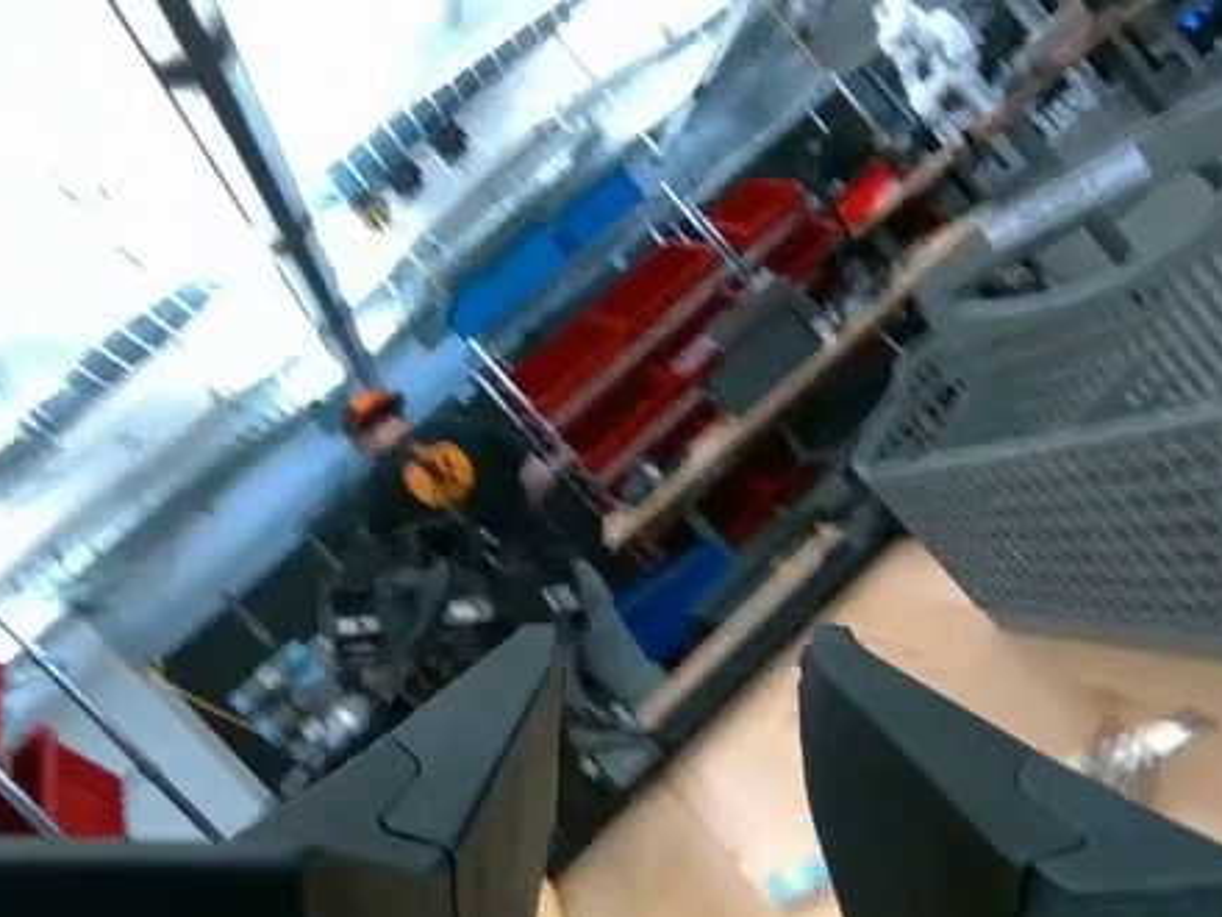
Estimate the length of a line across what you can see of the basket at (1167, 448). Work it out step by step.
Actual span ≈ 22.5 cm
Opposite edges: (1169, 115), (1169, 646)
Span in pixels = 646 − 115 = 531 px
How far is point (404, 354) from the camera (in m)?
4.586
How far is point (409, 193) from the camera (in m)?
4.464
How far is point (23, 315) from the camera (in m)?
3.785
